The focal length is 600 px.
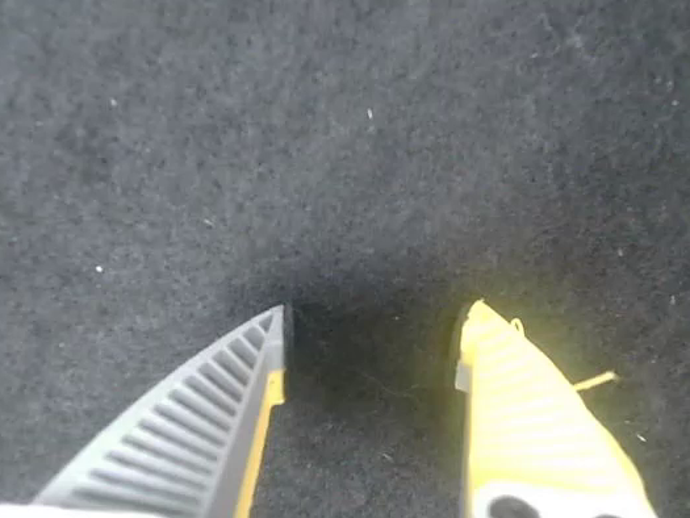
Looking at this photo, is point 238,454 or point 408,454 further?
point 408,454

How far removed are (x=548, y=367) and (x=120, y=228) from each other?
0.292 feet

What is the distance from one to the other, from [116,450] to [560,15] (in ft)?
0.35

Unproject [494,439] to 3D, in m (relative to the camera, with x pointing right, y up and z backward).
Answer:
(0.022, -0.026, -0.089)

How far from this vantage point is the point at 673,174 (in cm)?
12.1

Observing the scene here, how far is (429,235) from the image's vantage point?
12.7cm

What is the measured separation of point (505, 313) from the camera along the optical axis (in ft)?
0.44

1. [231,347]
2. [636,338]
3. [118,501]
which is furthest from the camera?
[636,338]

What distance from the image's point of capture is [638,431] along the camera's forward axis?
0.14 meters

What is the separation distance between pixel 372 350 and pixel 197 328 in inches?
1.56

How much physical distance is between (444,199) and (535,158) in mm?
20

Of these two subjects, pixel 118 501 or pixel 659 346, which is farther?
pixel 659 346

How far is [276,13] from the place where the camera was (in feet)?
0.36

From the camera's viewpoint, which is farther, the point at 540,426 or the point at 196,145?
the point at 196,145

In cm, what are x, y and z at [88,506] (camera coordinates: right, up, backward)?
(-3.3, -3.2, -7.9)

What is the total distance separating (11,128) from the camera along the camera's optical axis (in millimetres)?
119

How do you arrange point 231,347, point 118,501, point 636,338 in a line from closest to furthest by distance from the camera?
point 118,501 < point 231,347 < point 636,338

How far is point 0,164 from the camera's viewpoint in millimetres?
122

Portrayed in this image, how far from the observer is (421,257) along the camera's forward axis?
0.422ft

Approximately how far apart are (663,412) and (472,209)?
0.07 meters

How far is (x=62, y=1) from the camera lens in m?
0.11

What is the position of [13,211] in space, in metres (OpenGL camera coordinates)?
(-0.069, 0.010, -0.125)

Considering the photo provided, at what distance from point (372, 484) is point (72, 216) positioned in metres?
0.09
